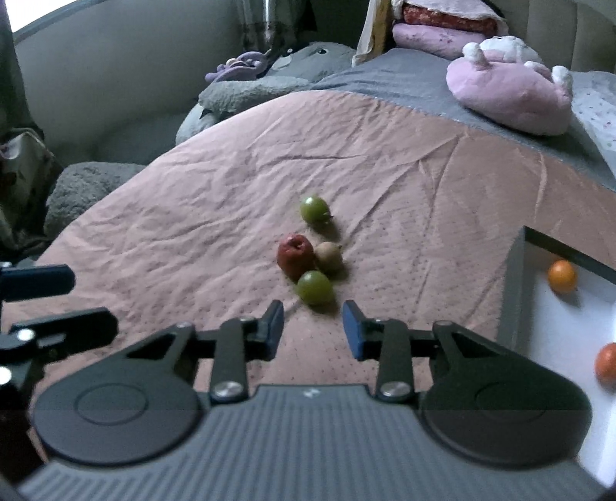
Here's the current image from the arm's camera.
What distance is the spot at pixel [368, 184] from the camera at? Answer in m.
around 0.333 m
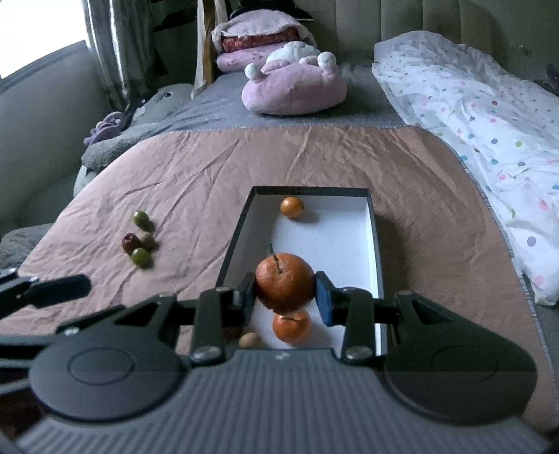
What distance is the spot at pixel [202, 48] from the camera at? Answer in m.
around 1.209 m
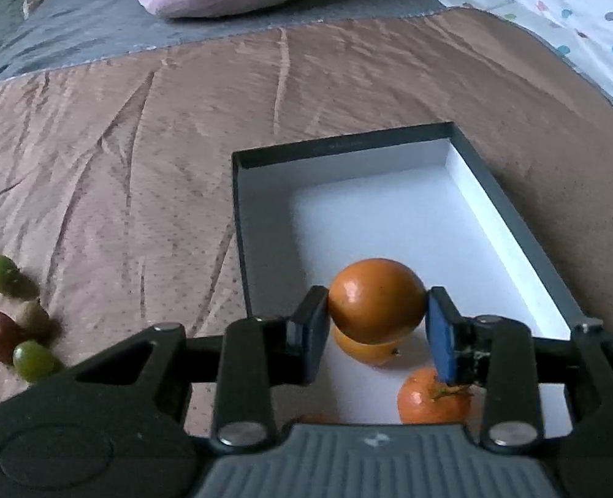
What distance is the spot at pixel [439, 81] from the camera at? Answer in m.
around 0.452 m
